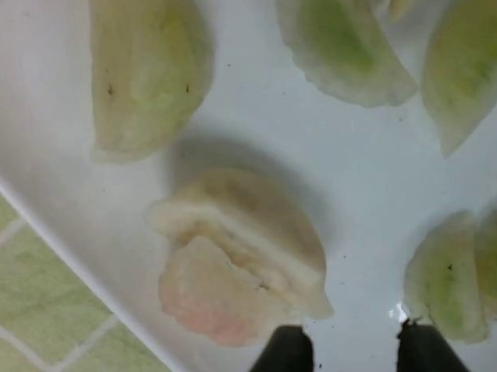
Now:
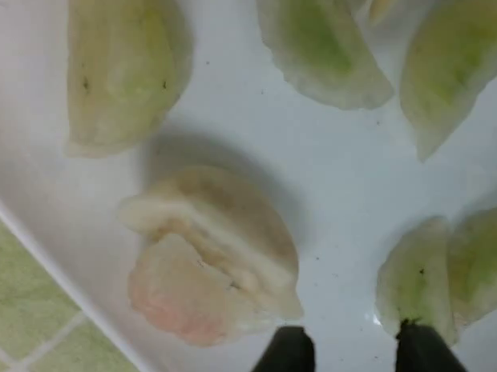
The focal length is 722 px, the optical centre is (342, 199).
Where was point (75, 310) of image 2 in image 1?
[107, 314]
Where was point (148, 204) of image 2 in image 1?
[175, 207]
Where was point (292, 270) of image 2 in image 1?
[319, 269]
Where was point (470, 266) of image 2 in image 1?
out of view
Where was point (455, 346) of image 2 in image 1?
[484, 341]
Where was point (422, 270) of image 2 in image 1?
[449, 266]
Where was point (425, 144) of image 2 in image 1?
[449, 139]
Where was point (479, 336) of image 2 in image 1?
out of view
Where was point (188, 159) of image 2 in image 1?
[213, 162]
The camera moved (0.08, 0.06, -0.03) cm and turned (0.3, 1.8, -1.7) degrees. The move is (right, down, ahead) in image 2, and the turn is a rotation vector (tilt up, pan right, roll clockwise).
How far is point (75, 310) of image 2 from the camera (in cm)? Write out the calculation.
In image 1: (107, 314)
Lens distortion: small
With the camera's turn undone = (107, 314) rotated by (-0.3, -1.8, 1.7) degrees = (78, 312)
Shift in x = 78 - 75 = 3 px, too small to triangulate
Depth by eye ~ 21.5 cm
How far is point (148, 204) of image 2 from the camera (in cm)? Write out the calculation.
In image 1: (175, 207)
Lens distortion: small
With the camera's turn undone = (175, 207) rotated by (-0.3, -1.8, 1.7) degrees = (151, 206)
Shift in x = 151 - 148 = 3 px, too small to triangulate
Depth by eye ~ 18.8 cm
